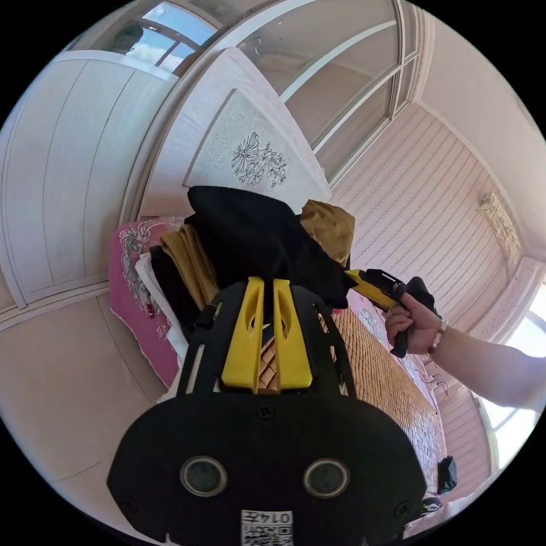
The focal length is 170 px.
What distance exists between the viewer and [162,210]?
1.590 ft

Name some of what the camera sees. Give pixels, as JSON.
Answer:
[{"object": "black long pants", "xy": [253, 240]}]

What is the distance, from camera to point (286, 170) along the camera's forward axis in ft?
2.755

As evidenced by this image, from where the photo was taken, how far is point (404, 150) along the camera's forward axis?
1.442 metres

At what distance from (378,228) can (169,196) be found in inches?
84.29

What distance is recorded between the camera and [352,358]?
56.8 cm

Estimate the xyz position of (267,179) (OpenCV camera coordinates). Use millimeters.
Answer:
(-25, -464, 778)

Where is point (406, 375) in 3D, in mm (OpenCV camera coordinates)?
(900, 686, 821)

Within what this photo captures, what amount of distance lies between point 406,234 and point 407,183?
25.10 inches

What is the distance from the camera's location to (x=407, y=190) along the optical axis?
5.125 feet

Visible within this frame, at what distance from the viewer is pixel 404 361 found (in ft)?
3.307

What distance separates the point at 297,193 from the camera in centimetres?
112.8

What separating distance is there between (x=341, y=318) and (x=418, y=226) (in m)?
1.818

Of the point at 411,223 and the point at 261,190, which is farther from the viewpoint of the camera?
the point at 411,223

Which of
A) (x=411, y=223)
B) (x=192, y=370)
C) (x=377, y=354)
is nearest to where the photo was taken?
(x=192, y=370)

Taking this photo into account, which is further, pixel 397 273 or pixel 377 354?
pixel 397 273

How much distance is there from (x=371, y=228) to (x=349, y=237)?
1667 millimetres

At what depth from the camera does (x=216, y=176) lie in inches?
21.75
